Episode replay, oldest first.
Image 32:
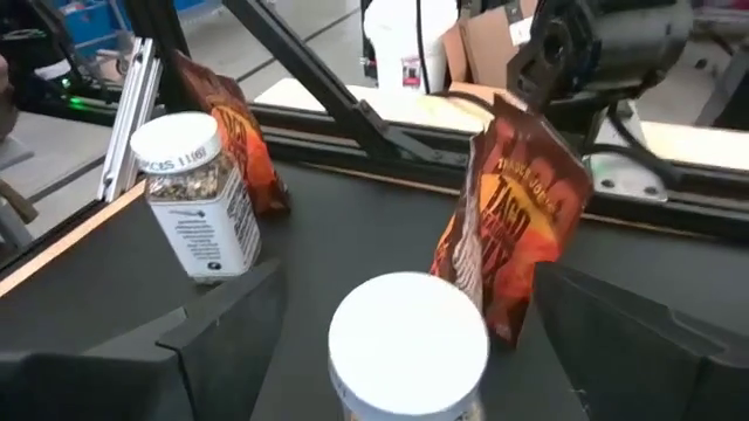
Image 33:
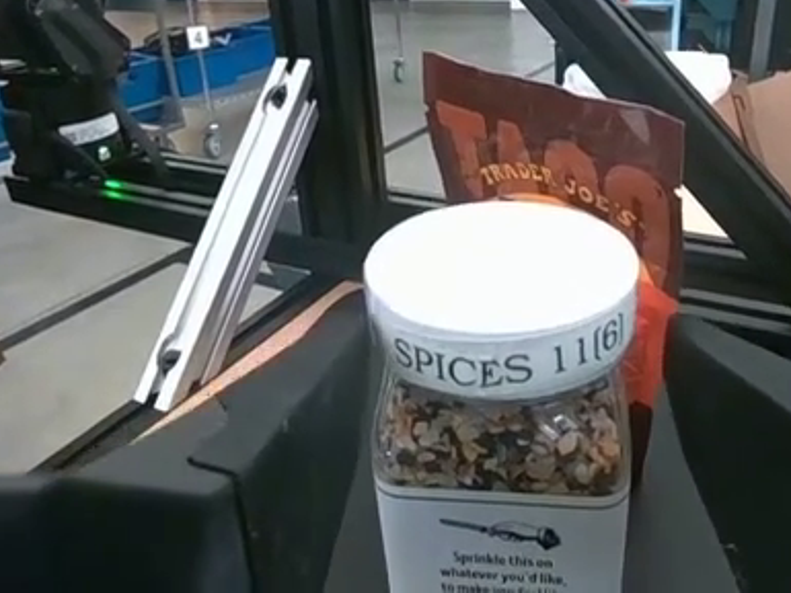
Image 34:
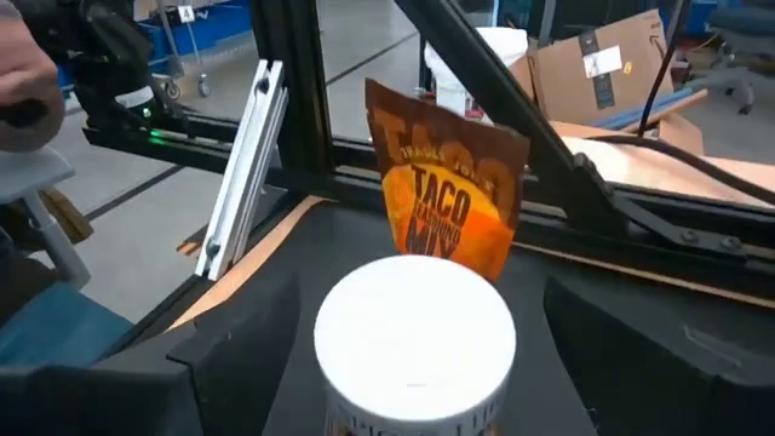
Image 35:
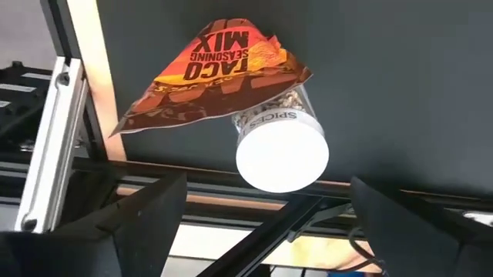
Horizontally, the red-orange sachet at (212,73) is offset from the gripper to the left.
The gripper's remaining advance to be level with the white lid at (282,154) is 20 millimeters.
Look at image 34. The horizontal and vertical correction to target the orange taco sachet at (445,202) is 15 millimeters to the right and 1 millimeter up.
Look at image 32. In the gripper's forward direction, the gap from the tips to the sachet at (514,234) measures 74 millimeters.
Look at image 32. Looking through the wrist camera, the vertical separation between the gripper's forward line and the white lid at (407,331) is 14 millimeters down.
